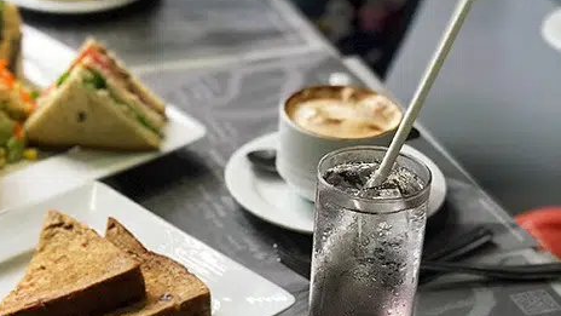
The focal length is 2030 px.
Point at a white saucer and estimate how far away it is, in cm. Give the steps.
Location: (287, 199)
Edge pixels: (226, 184), (446, 191)
Size in pixels = sqrt((446 - 226)^2 + (191 - 184)^2) = 220 px
Real size ≈ 14.8 cm
Distance = focal length * real size / size in pixels = 2030 * 14.8 / 220 = 136.6 cm
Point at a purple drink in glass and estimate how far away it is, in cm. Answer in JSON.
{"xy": [364, 287], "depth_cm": 112.2}
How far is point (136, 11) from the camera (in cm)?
168.7
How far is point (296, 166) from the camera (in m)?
1.345
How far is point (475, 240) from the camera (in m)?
1.338
